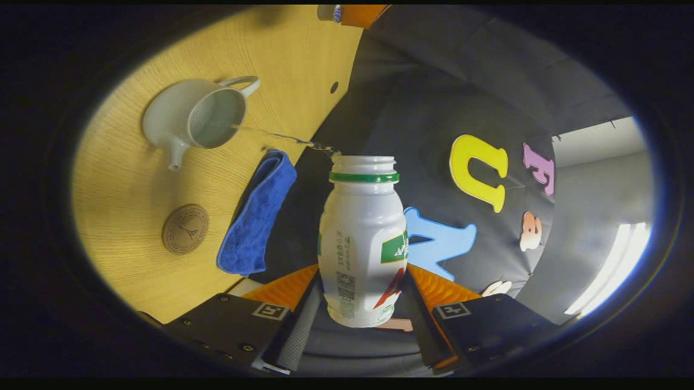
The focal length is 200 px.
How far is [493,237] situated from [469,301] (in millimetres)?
606

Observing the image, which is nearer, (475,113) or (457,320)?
(457,320)

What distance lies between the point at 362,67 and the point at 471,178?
54.1 cm

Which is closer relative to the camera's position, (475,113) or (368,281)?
(368,281)

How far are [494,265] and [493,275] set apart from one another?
1.68 inches

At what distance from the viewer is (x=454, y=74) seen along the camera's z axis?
1.893ft

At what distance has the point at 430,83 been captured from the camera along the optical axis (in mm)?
571

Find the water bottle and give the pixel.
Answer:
(363, 240)

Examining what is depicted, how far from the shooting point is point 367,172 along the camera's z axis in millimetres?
99

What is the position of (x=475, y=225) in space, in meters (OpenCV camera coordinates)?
(0.388, 0.096, 0.511)

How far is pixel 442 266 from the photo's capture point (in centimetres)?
49.6

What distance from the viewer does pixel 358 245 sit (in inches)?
3.91

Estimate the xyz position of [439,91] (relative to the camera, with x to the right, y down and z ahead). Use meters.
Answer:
(0.316, -0.424, 0.566)

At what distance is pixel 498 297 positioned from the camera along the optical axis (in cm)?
6.5

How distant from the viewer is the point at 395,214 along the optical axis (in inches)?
4.11

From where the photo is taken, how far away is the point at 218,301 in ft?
0.221

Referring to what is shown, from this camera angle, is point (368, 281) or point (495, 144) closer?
point (368, 281)

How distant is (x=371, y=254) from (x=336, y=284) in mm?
36
